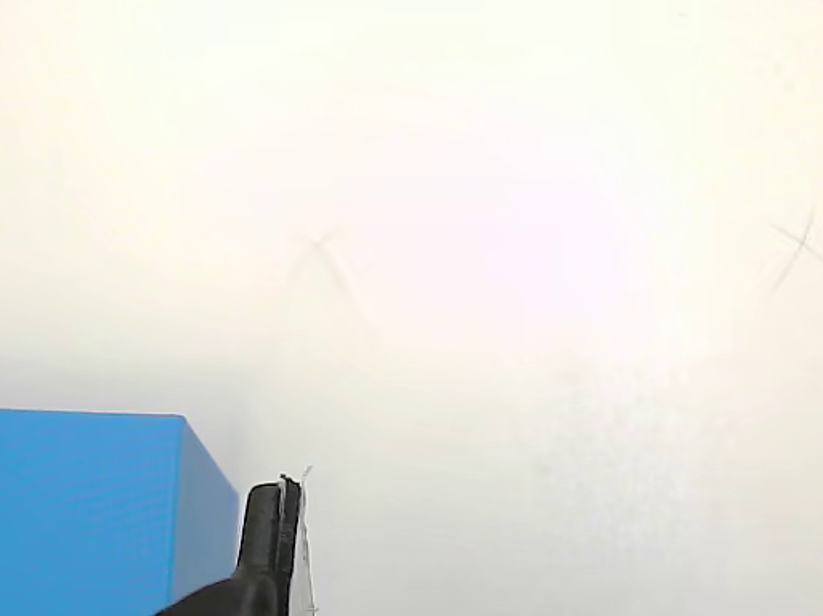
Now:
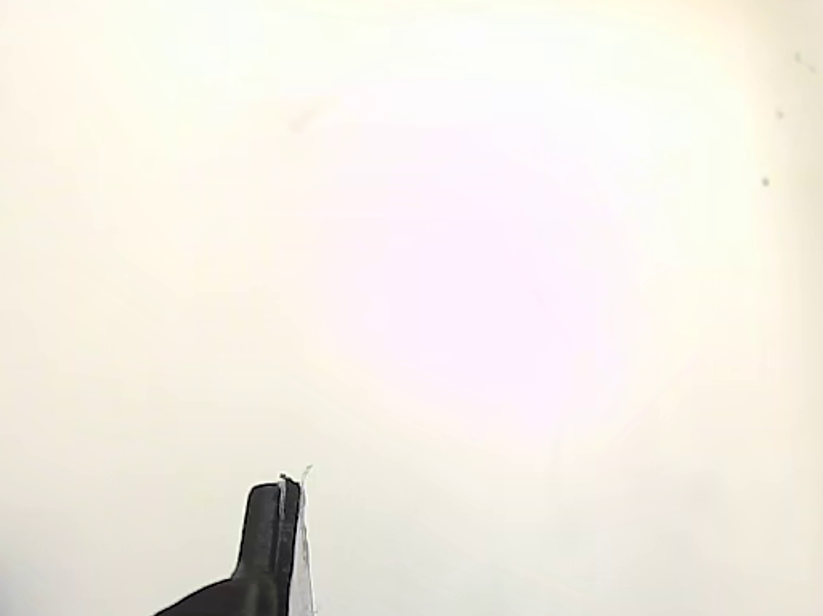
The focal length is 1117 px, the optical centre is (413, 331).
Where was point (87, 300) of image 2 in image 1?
[100, 78]
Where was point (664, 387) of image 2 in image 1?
[732, 120]
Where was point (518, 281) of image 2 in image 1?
[562, 21]
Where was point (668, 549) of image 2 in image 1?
[754, 289]
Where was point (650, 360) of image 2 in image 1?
[713, 93]
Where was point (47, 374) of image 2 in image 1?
[56, 153]
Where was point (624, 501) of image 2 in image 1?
[700, 237]
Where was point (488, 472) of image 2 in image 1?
[543, 210]
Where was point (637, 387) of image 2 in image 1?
[702, 120]
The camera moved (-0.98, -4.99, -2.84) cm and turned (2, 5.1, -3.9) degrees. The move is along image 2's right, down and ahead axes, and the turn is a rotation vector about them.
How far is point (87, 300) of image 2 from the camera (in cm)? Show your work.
In image 1: (100, 78)
Lens distortion: too large to triangulate
Depth ≈ 27.3 cm
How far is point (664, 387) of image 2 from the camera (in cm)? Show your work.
In image 1: (732, 120)
Lens distortion: too large to triangulate
Depth ≈ 27.7 cm
